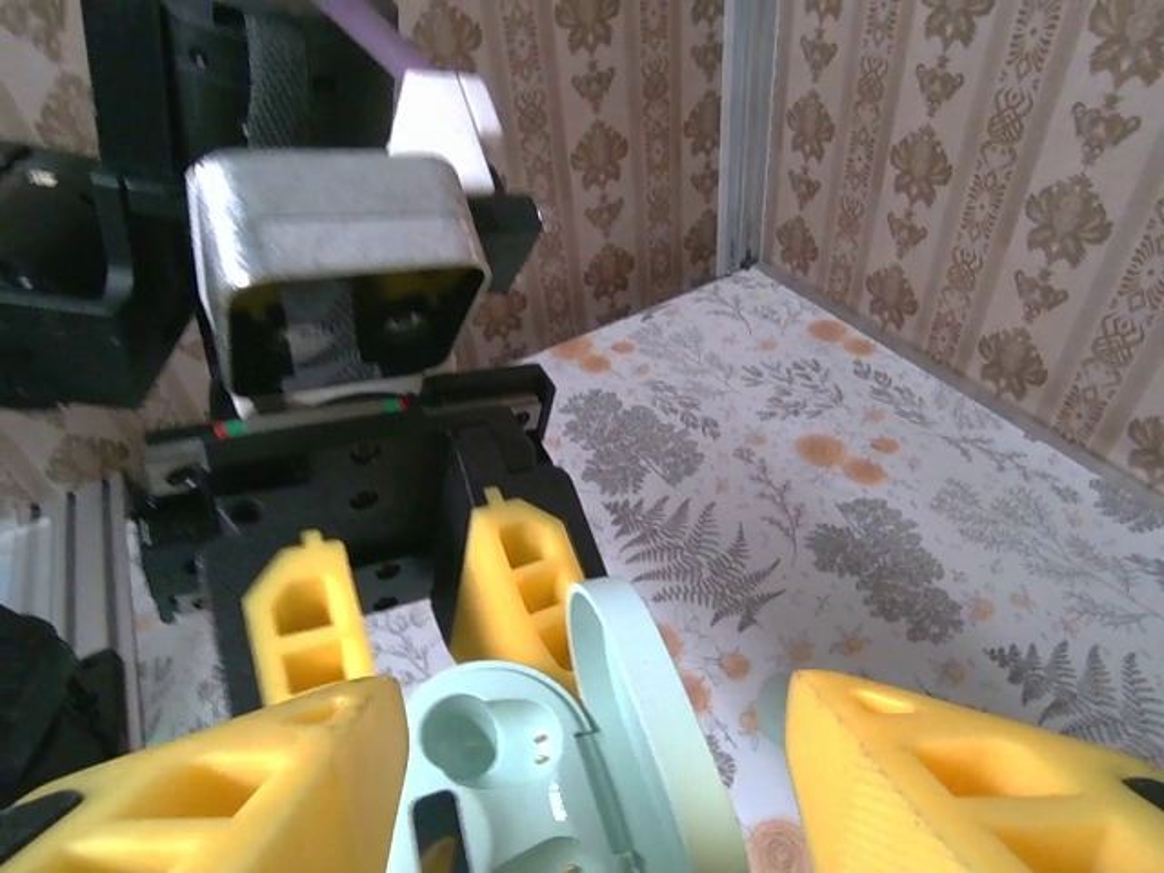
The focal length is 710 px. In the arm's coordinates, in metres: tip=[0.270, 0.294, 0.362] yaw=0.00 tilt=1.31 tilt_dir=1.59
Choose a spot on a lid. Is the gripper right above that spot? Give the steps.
Lid: pixel (652, 744)
Spot straight below the gripper: (615, 830)
Offset right in the image ≈ 0.007 m
Offset up in the image ≈ -0.002 m
Image right, in the arm's axes = (cos(yaw), sin(yaw)) = (cos(0.00), sin(0.00)) = (1.000, 0.000)
Image up, in the arm's axes = (-sin(yaw), cos(yaw)) = (0.000, 1.000)
Move = offset right × image right + offset up × image up = 0.007 × (1.000, 0.000) + (-0.002) × (0.000, 1.000) = (0.007, -0.002) m
Goal = tip + move = (0.270, 0.294) + (0.007, -0.002) = (0.277, 0.292) m
Distance to move = √(0.007² + (-0.002)²) = 0.007 m
Lined up (within 0.02 m)? 0.007 < 0.02, so yes
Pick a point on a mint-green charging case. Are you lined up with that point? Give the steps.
Mint-green charging case: pixel (564, 786)
Spot straight below the gripper: (615, 830)
Offset right in the image ≈ -0.008 m
Offset up in the image ≈ 0.006 m
Image right, in the arm's axes = (cos(yaw), sin(yaw)) = (cos(0.00), sin(0.00)) = (1.000, 0.000)
Image up, in the arm's axes = (-sin(yaw), cos(yaw)) = (0.000, 1.000)
Move = offset right × image right + offset up × image up = -0.008 × (1.000, 0.000) + 0.006 × (0.000, 1.000) = (-0.008, 0.006) m
Goal = tip + move = (0.270, 0.294) + (-0.008, 0.006) = (0.262, 0.300) m
Distance to move = √((-0.008)² + 0.006²) = 0.010 m
Lined up (within 0.02 m)? 0.010 < 0.02, so yes
